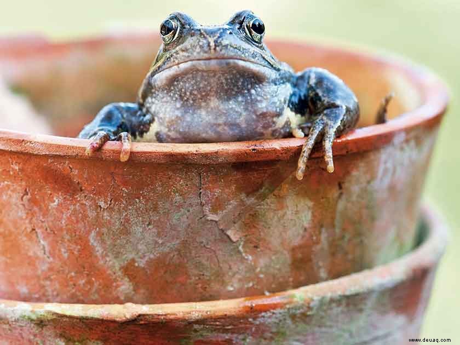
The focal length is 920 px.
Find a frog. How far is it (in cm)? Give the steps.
Position in the image: (227, 93)
Edges: (102, 108), (354, 95)
Size in the image = √((354 − 102)² + (108 − 95)²) = 252 px
Real size ≈ 4.6 cm
Depth = focal length × real size / size in the image = 920 × 4.6 / 252 = 16.8 cm
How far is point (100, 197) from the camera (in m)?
0.157
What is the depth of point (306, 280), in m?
0.170
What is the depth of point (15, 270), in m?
0.165
